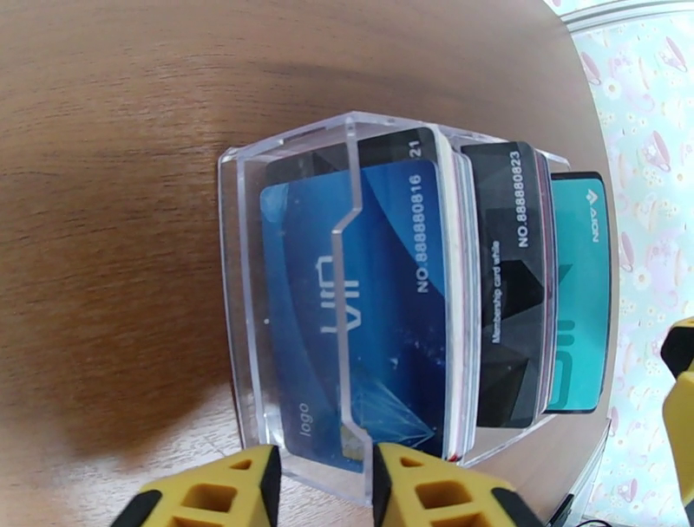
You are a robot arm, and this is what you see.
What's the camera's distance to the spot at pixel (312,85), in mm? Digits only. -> 124
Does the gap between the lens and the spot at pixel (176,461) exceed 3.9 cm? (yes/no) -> yes
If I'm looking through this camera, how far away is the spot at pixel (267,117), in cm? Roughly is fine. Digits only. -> 12
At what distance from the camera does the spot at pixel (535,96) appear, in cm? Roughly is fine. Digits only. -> 23
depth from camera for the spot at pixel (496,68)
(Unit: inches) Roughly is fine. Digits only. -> 8
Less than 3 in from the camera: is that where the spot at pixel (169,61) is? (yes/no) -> no
